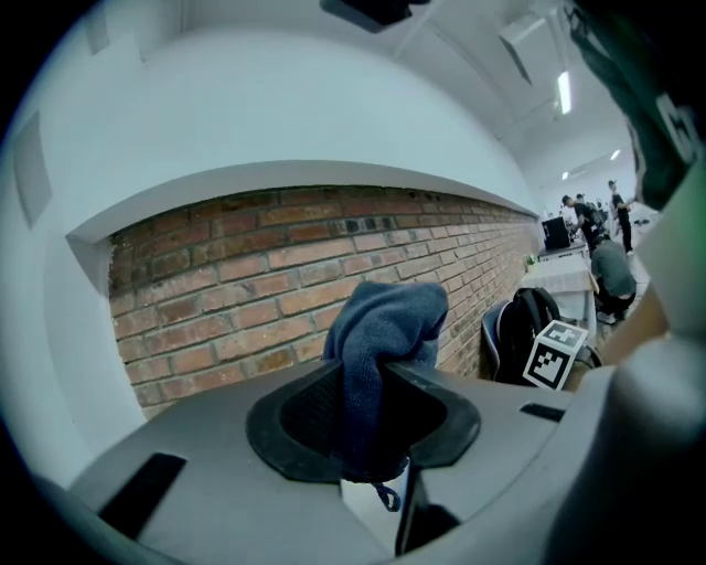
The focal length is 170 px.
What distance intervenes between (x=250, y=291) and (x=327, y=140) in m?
0.394

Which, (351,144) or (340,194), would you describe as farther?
(340,194)

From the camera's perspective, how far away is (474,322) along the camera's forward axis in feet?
2.257

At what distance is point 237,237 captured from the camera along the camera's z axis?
0.359 metres

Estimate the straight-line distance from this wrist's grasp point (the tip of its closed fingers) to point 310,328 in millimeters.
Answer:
319

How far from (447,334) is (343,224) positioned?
1.838 ft

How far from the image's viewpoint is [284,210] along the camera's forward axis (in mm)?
416

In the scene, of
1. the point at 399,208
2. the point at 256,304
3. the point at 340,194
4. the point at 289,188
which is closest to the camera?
the point at 256,304

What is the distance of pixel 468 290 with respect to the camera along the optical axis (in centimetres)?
69.4

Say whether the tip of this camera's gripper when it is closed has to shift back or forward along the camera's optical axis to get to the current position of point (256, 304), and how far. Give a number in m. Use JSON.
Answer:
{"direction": "forward", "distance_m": 0.248}

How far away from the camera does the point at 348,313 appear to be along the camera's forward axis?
109 millimetres

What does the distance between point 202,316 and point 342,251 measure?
1.297ft

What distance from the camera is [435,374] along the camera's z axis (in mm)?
70

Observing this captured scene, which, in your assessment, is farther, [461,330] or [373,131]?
[461,330]

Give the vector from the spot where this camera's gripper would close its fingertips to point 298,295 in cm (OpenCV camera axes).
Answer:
(-15.1, -1.8, 29.1)

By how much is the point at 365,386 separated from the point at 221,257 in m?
0.432

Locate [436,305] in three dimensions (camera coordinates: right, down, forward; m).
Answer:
(0.054, 0.016, 0.105)

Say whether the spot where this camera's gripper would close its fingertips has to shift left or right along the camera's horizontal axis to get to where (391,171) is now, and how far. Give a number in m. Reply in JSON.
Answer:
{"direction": "right", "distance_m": 0.093}

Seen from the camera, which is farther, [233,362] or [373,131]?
[373,131]

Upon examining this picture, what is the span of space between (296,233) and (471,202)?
1.070 meters

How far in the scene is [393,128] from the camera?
0.421 metres

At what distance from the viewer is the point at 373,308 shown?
0.341ft

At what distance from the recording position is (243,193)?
372 millimetres

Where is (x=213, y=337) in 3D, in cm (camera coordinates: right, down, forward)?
(-32.7, 13.0, 30.3)

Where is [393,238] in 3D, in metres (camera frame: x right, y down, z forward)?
(0.128, -0.143, 0.549)

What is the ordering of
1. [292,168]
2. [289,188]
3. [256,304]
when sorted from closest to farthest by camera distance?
1. [292,168]
2. [256,304]
3. [289,188]

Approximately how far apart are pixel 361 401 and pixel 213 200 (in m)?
0.534
